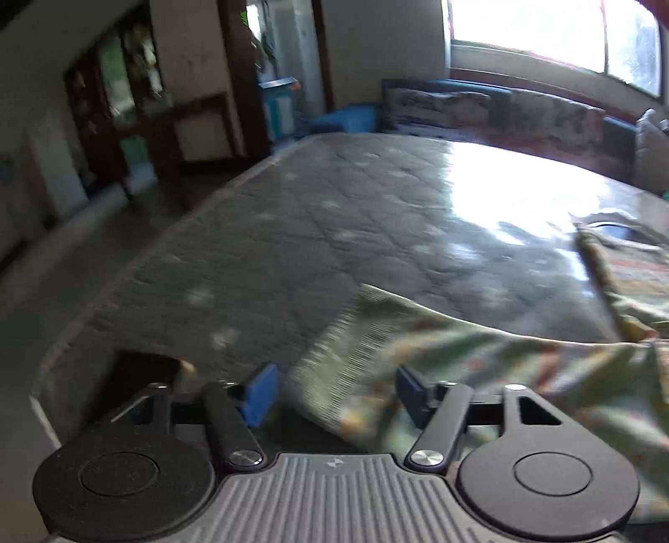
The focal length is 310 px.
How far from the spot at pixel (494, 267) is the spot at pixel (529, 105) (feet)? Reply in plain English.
Around 5.7 feet, point to point.
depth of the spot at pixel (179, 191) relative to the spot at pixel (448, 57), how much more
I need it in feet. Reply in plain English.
Close to 3.3 feet.
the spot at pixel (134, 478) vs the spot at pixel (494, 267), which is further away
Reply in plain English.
The spot at pixel (494, 267), it's more distant.
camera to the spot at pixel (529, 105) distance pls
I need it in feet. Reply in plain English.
Its depth is about 4.1 feet.
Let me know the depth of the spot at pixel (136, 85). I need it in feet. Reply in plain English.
About 7.6 feet.
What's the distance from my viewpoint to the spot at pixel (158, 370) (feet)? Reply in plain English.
0.6 feet, roughly.
